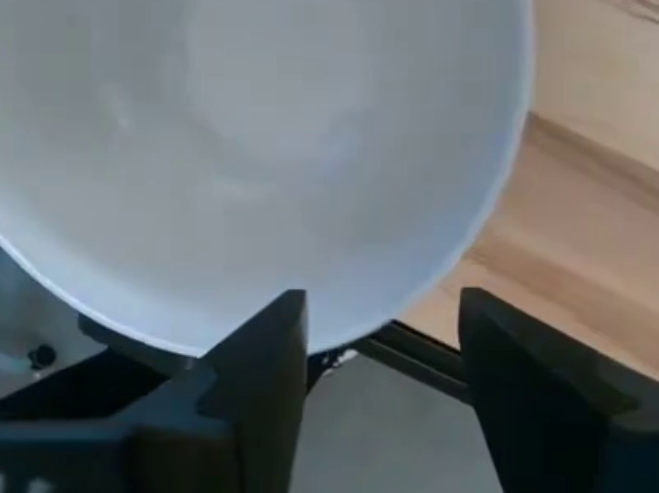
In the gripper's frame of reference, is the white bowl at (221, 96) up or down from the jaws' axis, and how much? 3.1 centimetres up
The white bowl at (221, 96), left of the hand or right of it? left
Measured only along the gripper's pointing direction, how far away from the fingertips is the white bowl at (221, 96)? 9.5 centimetres
